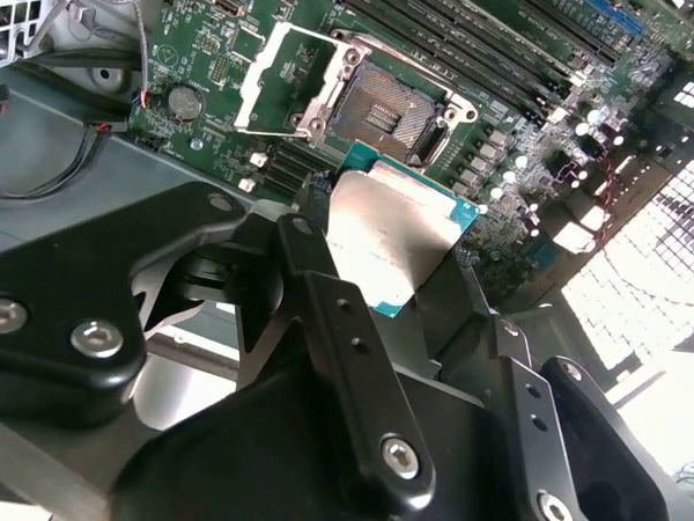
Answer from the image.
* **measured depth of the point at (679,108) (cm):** 26
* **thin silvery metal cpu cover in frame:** Yes
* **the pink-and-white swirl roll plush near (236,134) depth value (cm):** Not in the image
